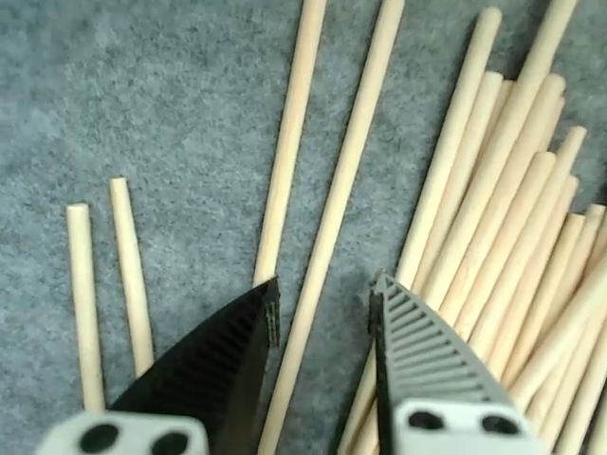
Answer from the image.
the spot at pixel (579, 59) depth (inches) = 4
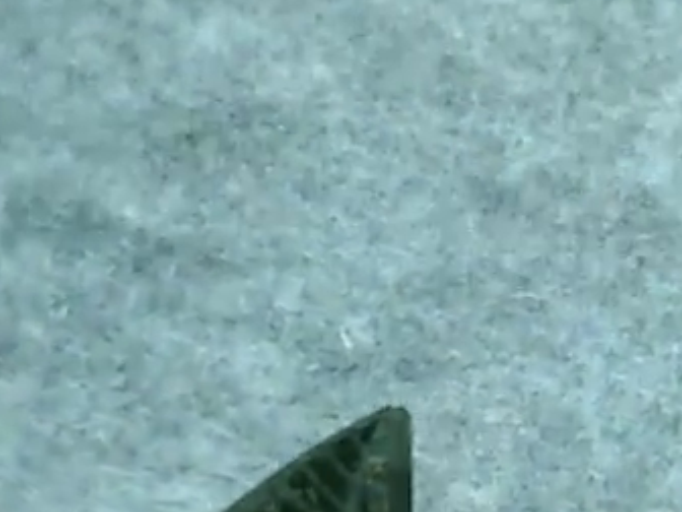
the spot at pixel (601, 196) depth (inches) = 5
